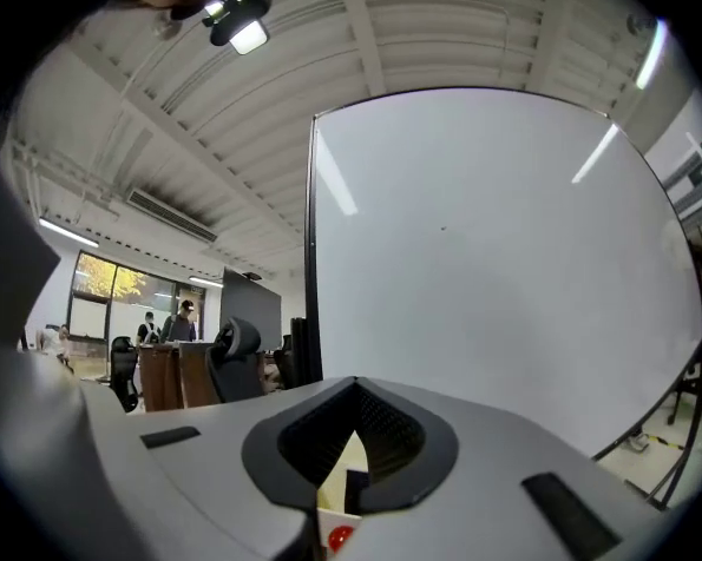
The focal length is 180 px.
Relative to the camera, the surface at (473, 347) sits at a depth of 0.187 m.
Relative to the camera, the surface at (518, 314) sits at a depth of 0.177 m.
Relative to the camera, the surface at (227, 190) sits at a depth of 1.613 m.
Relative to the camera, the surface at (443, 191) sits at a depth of 0.251 m.
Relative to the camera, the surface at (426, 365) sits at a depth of 0.198 m.
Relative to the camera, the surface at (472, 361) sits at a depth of 0.183 m.
